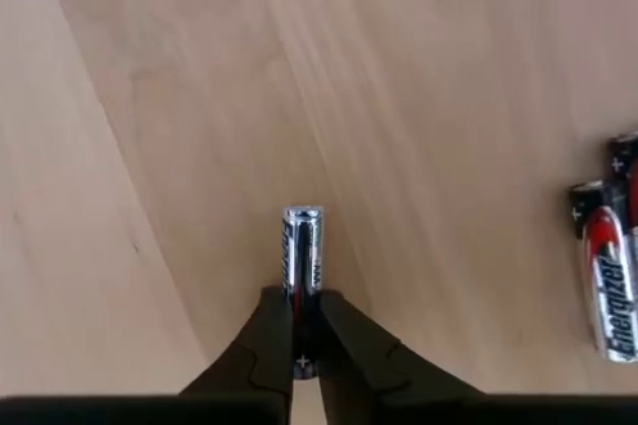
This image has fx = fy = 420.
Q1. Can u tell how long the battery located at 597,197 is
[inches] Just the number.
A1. 1.5

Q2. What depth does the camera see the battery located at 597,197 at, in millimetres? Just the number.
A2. 81

